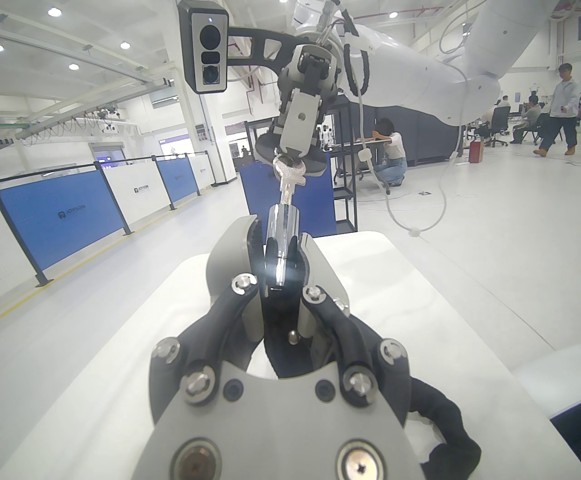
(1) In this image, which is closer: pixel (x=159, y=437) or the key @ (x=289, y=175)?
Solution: Pixel (x=159, y=437)
